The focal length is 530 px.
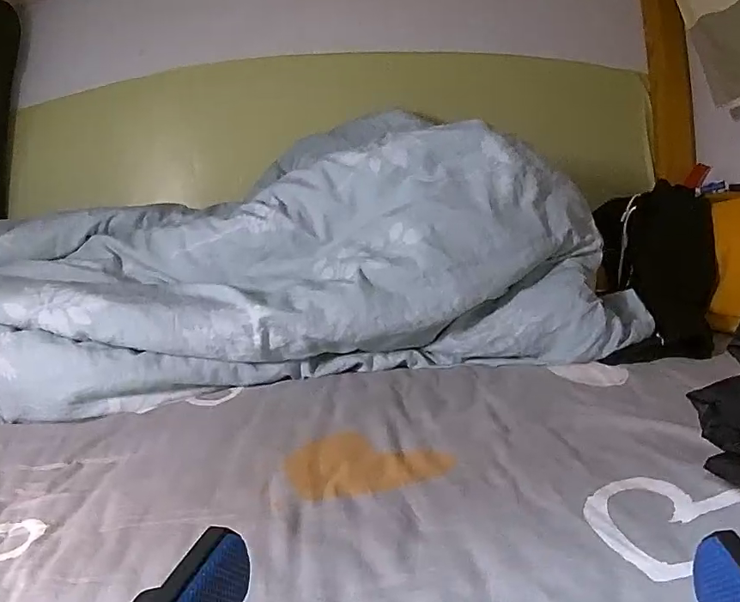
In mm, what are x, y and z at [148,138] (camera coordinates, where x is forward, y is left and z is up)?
(917, 430, 317)

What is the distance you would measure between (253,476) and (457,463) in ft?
0.514

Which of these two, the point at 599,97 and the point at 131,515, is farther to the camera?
the point at 599,97

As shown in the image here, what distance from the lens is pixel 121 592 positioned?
24.5cm

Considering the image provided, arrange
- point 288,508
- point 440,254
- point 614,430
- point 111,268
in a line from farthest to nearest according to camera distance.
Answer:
point 111,268 → point 440,254 → point 614,430 → point 288,508

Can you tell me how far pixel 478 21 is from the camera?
0.977m

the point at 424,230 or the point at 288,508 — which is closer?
the point at 288,508

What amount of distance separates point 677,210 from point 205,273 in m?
0.731

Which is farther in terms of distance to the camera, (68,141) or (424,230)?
(68,141)

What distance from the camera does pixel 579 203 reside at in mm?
677

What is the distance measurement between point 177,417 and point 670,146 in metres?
1.107

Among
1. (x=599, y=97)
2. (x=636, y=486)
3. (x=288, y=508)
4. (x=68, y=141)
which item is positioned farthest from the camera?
(x=599, y=97)

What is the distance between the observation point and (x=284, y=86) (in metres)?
0.943

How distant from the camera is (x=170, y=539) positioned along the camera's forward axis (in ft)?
0.982

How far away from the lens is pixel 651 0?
3.226 ft

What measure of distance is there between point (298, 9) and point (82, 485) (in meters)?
0.909

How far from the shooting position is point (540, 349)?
0.594 m

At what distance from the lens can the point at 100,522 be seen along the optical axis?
32.6 cm

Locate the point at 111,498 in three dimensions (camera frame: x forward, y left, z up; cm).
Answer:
(36.3, 21.2, -14.4)

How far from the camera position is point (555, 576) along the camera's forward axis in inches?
8.71

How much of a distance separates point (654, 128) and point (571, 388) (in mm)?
849

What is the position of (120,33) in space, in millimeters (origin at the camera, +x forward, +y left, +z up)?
(882, 520, 548)

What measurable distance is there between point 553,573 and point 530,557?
0.059ft
